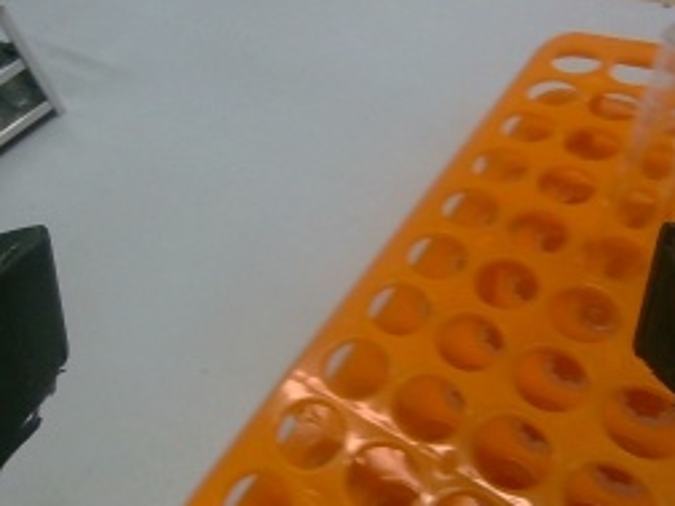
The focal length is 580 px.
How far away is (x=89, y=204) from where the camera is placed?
0.978ft

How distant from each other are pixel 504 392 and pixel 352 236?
4.71 inches

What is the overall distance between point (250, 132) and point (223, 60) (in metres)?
0.082

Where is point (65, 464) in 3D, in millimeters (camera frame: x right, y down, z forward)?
(-100, 78, 207)

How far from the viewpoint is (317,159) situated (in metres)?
0.293

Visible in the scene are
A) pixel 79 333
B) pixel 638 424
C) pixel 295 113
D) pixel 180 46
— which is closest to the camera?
pixel 638 424

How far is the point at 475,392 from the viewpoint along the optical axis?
0.152 m

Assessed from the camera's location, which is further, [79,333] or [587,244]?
[79,333]

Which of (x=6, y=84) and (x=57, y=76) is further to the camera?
(x=57, y=76)

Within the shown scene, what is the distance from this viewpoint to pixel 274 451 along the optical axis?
0.151 meters

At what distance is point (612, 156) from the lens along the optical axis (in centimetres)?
20.0

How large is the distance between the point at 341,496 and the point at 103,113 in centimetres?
29.5

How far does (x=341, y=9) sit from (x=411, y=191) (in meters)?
0.180

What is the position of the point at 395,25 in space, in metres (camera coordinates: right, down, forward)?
(0.035, -0.141, 0.361)

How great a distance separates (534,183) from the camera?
195 mm

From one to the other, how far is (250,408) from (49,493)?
0.254 feet

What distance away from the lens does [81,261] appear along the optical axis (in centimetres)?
27.2

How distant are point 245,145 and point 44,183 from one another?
11.7cm

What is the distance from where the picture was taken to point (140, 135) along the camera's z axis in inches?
12.99

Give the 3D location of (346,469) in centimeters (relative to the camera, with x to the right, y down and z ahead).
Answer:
(0.2, 5.4, 14.4)

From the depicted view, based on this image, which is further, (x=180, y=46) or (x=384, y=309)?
(x=180, y=46)

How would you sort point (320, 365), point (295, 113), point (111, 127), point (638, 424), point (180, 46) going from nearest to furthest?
1. point (638, 424)
2. point (320, 365)
3. point (295, 113)
4. point (111, 127)
5. point (180, 46)

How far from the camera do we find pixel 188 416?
0.213m
